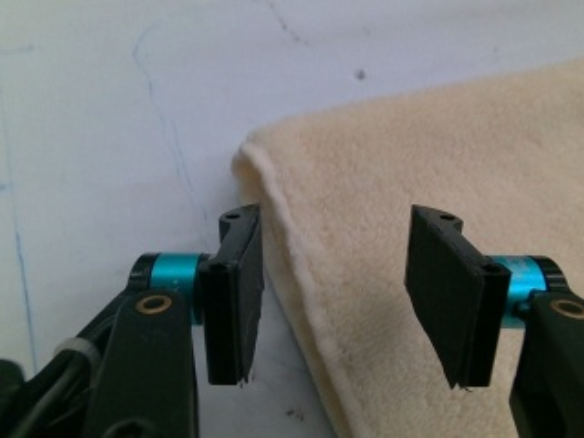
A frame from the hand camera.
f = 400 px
### Locate the cream towel with one point.
477,183

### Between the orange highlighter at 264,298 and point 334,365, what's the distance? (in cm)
This image doesn't seem to have an orange highlighter in it.

